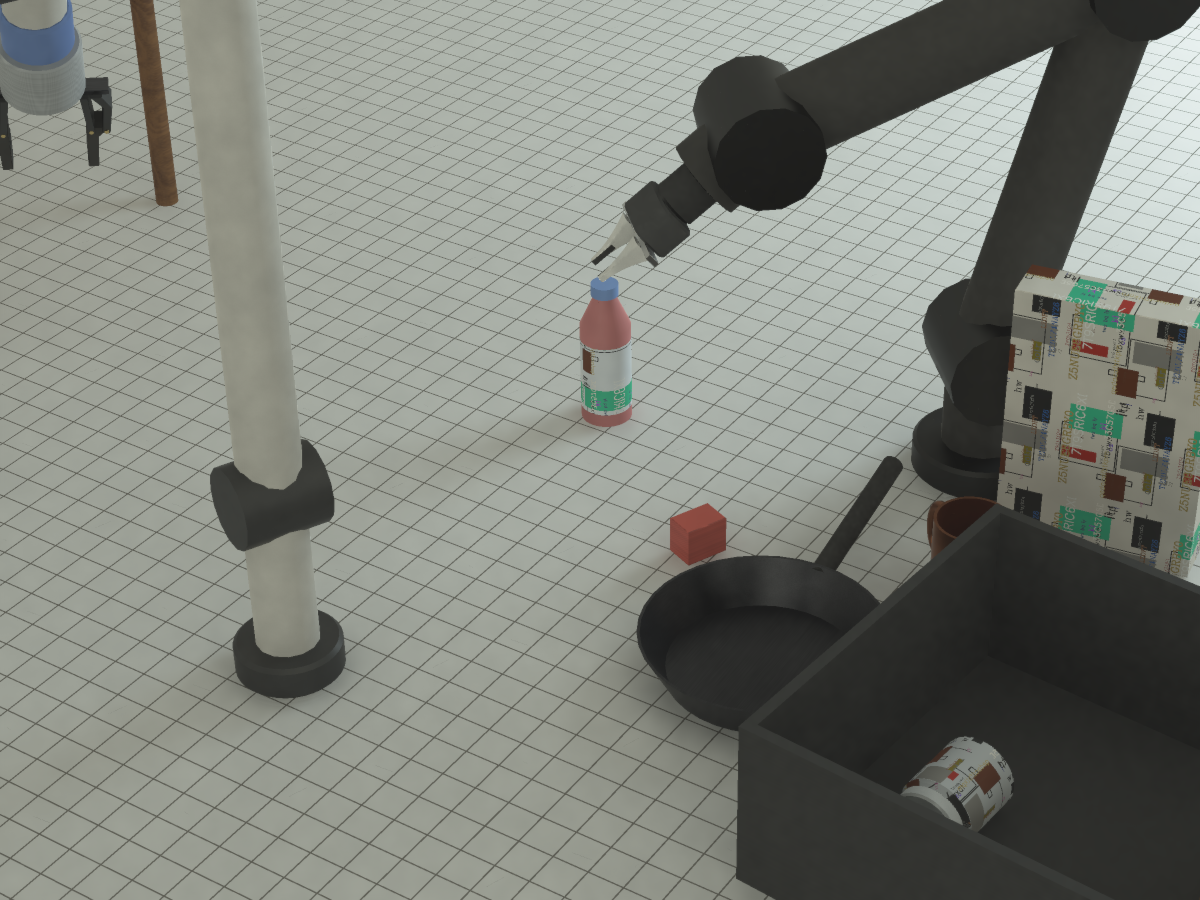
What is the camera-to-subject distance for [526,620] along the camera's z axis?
2.462 metres

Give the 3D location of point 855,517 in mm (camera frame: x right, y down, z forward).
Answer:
(253, 67, 2496)

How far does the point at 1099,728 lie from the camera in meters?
2.308

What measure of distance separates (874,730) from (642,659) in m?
0.263

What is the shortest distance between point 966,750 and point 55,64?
1082mm

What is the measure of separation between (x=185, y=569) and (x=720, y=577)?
0.542 meters

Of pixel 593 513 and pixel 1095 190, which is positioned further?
pixel 1095 190

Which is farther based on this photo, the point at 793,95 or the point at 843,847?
the point at 793,95

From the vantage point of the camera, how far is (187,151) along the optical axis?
3308 millimetres

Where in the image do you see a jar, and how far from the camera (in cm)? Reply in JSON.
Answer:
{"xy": [963, 783], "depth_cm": 214.8}

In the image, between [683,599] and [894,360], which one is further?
[894,360]

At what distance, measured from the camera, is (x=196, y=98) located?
6.734 ft

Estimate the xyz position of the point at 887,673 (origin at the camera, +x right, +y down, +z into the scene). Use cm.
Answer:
(25.5, 19.8, 223.2)

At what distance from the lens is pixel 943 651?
91.04 inches

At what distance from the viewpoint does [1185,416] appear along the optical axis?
240.5 centimetres

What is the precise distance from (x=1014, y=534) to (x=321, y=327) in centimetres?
96.5

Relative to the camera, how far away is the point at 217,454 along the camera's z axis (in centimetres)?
271.4

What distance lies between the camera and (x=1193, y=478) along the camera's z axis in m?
2.437

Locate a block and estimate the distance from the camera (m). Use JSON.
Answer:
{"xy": [698, 534], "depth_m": 2.517}
